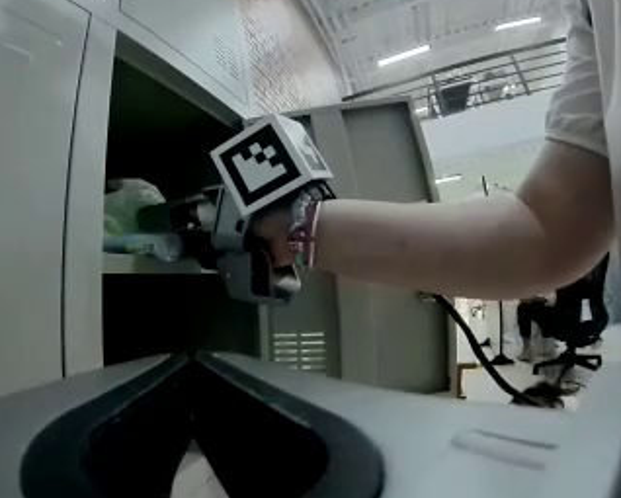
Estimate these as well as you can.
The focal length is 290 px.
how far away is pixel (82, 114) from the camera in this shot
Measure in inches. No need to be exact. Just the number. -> 6
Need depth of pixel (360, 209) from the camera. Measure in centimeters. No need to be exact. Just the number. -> 27
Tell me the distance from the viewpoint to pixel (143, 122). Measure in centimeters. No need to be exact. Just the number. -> 34
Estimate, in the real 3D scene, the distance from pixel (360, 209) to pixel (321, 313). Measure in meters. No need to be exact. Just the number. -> 0.19
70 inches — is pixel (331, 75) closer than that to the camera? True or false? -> False.
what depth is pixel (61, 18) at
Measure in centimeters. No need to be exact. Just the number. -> 13
